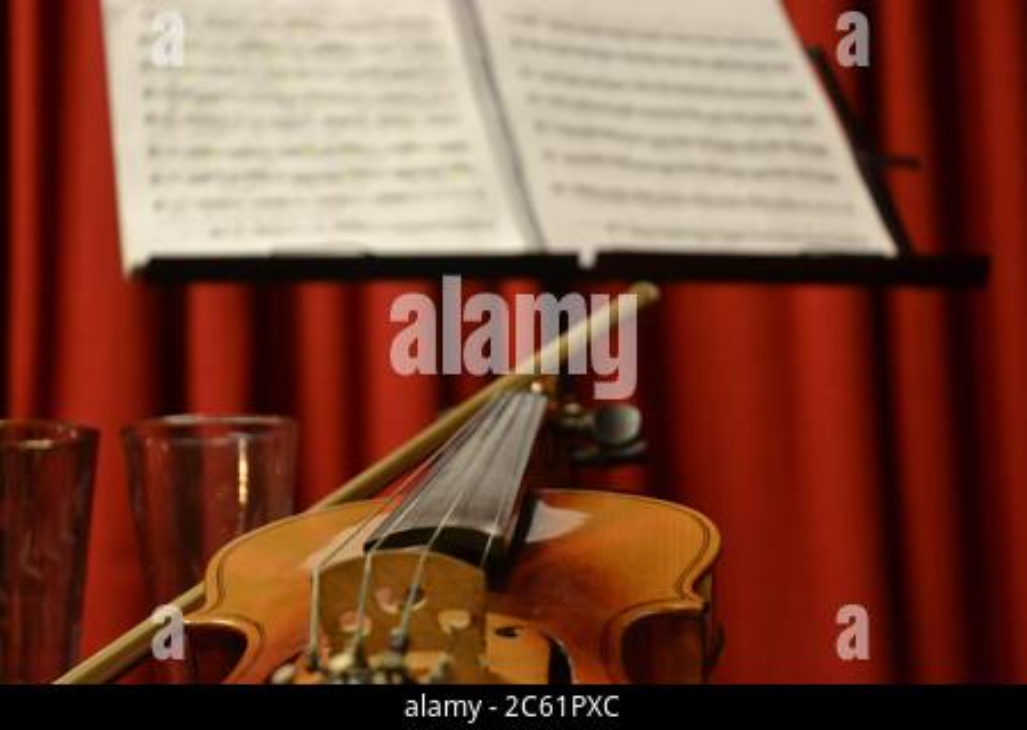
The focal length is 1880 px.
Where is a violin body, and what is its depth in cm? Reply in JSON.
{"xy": [530, 614], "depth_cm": 55.5}
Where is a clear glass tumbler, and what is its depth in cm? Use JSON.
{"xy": [204, 489], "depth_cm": 73.9}
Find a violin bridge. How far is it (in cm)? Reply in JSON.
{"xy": [384, 612], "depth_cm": 50.7}
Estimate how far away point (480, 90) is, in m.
0.632
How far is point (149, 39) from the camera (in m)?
0.630
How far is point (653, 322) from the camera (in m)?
0.934
